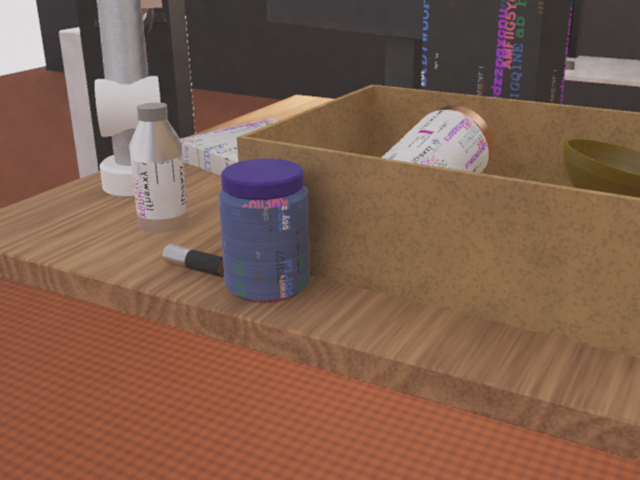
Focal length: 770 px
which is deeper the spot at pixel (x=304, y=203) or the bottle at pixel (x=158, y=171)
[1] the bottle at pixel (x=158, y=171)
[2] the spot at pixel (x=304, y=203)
1
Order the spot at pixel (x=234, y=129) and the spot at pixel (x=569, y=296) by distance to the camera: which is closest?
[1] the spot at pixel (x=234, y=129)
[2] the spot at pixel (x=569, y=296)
2
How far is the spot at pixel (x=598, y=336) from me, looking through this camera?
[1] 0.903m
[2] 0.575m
2
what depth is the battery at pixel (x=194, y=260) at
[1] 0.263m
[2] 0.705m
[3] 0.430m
2
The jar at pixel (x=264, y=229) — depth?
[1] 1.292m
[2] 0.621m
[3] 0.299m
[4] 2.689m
2
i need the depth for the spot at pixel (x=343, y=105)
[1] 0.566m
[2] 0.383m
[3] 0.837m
3
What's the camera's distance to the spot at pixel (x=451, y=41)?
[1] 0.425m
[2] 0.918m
2
